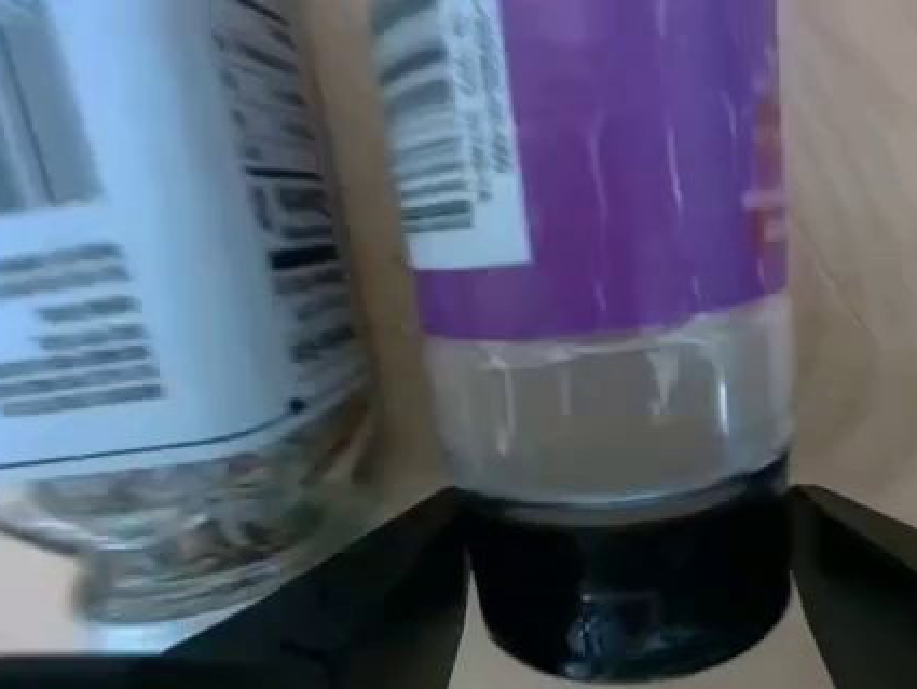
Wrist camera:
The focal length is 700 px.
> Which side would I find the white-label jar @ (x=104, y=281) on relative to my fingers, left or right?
Left.
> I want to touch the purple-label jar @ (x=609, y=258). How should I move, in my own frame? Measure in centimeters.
Left 0.6cm, then up 4.4cm, then back 2.5cm.
